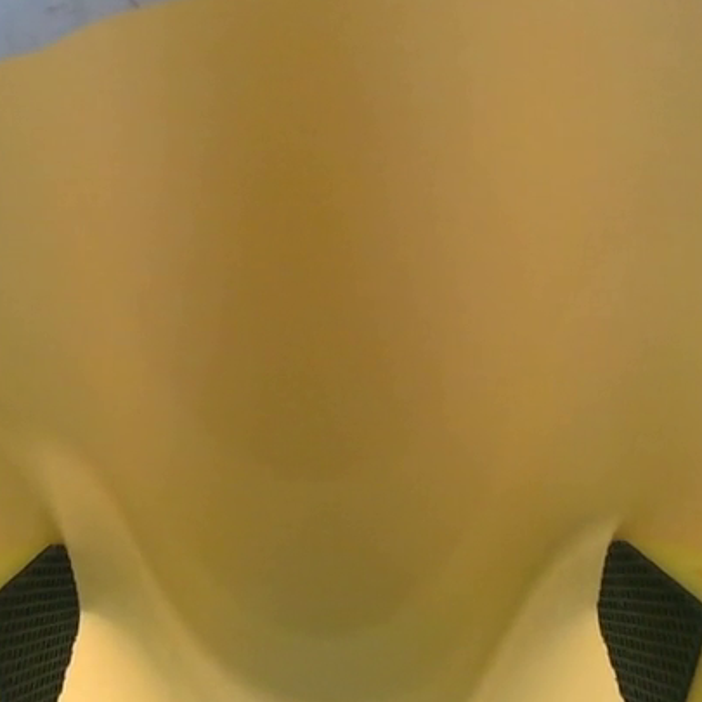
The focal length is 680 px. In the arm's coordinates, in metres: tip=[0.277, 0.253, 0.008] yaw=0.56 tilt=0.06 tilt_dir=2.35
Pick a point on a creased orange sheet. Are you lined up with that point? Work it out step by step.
Creased orange sheet: at (340, 290)
Going straight down, the gripper lands at: (337, 576)
Offset right in the picture: about 0.001 m
Offset up in the picture: about 0.043 m
Picture right, in the arm's axes = (cos(yaw), sin(yaw)) = (cos(0.56), sin(0.56)) = (0.847, 0.531)
Picture up, in the arm's axes = (-sin(yaw), cos(yaw)) = (-0.531, 0.847)
Move = offset right * picture right + offset up * picture up = 0.001 * (0.847, 0.531) + 0.043 * (-0.531, 0.847) = (-0.022, 0.037) m
Goal = tip + move = (0.277, 0.253) + (-0.022, 0.037) = (0.255, 0.290) m
Distance to move = sqrt((-0.022)^2 + 0.037^2) = 0.043 m
Lined up (within 0.02 m)? 0.043 >= 0.02, so no
